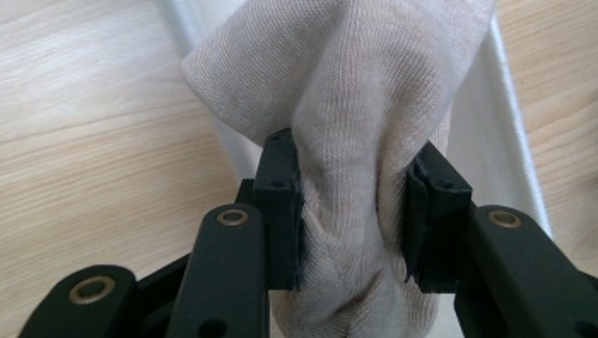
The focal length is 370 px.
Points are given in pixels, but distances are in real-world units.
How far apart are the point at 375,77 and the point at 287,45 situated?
2.4 centimetres

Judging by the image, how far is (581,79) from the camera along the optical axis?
263mm

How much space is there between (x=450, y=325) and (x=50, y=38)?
31.2 centimetres

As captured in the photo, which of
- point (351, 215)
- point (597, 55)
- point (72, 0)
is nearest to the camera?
point (351, 215)

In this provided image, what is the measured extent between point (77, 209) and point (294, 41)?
0.578ft

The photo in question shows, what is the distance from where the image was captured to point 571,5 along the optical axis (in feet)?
0.825

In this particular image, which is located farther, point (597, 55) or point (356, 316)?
point (597, 55)

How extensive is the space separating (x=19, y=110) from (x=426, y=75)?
0.206m

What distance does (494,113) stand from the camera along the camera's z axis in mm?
252

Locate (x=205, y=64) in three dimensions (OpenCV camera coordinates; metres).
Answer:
(-0.025, -0.028, 0.099)

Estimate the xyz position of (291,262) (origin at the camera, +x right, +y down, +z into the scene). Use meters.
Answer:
(-0.002, 0.021, 0.083)

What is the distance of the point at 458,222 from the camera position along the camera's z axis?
8.0 cm

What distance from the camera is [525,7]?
0.244 m

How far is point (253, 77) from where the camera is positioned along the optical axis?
9.9cm

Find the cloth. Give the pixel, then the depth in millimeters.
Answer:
(347,122), 84 millimeters

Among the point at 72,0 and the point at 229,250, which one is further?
the point at 72,0

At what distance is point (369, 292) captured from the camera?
0.303 ft

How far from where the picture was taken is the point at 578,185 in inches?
11.01
